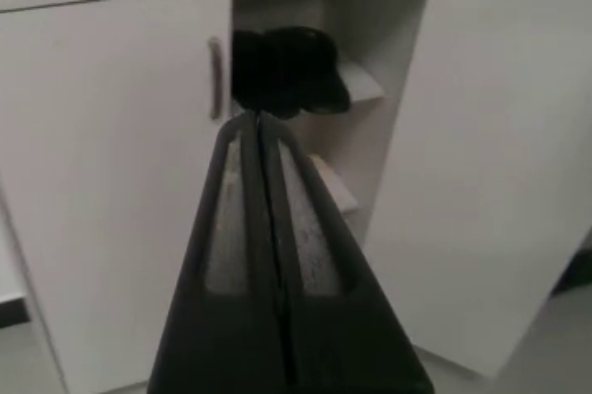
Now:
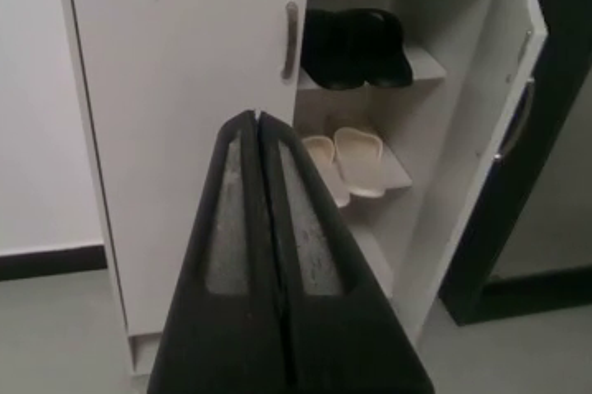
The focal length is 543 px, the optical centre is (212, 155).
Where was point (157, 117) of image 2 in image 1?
[74, 173]
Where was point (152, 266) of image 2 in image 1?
[88, 327]
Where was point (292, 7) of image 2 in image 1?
[215, 41]
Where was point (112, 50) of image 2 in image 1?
[11, 106]
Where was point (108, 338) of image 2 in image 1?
out of view
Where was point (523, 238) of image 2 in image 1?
hidden
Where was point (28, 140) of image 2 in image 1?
out of view
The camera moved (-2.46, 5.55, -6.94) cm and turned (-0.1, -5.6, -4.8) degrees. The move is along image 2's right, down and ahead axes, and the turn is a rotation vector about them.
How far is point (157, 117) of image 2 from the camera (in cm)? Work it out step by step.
Match in image 1: (74, 173)
Lens distortion: small
Without the rotation = (74, 173) rotated by (0.1, 5.6, 4.8) degrees = (128, 163)
Disparity in y = 163 - 117 = 46 px
Pixels from centre = 163 - 155 = 8 px
Depth = (focal length × move down - pixels from centre × move ahead) / disparity = (543 × 5.55 - 8 × (-6.94)) / 46 = (3013.65 - (-55.52)) / 46 = 3069.17 / 46 = 66.7 cm
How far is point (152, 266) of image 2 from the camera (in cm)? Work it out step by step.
Match in image 1: (88, 327)
Lens distortion: small
Without the rotation = (88, 327) rotated by (0.1, 5.6, 4.8) degrees = (129, 314)
Disparity in y = 314 - 266 = 48 px
Pixels from centre = 314 - 155 = 159 px
Depth = (focal length × move down - pixels from centre × move ahead) / disparity = (543 × 5.55 - 159 × (-6.94)) / 48 = (3013.65 - (-1103.46)) / 48 = 4117.11 / 48 = 85.8 cm
